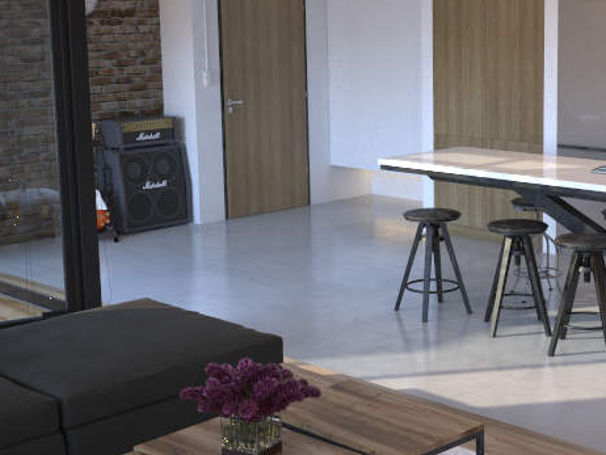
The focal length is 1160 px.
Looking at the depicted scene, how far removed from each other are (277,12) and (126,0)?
1.35 m

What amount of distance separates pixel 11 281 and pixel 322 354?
5.57 ft

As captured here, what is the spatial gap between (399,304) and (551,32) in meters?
2.55

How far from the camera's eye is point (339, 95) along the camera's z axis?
10971mm

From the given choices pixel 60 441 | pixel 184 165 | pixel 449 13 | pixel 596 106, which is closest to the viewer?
pixel 60 441

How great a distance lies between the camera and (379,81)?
1054 centimetres

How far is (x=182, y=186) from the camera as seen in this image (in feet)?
33.5

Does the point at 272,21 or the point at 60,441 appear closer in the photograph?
the point at 60,441

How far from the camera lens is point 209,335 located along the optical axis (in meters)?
4.79

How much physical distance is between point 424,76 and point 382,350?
3568 mm

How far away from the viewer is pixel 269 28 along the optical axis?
1048cm

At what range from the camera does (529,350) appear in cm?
632

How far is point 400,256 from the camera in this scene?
8763mm

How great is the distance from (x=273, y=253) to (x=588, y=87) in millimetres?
2693

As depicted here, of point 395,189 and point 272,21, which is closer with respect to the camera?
point 272,21

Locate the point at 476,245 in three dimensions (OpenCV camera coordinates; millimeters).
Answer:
(1362, 145, 9045)

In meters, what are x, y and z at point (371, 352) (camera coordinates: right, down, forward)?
(0.38, 0.68, 6.41)

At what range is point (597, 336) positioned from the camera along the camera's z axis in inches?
257

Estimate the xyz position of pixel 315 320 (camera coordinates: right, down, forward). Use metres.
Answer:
(0.08, 0.56, 7.08)

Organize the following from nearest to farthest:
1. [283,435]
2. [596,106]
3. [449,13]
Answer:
[283,435]
[596,106]
[449,13]

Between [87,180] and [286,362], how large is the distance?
151cm

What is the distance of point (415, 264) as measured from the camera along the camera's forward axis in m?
8.49

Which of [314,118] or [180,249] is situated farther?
[314,118]
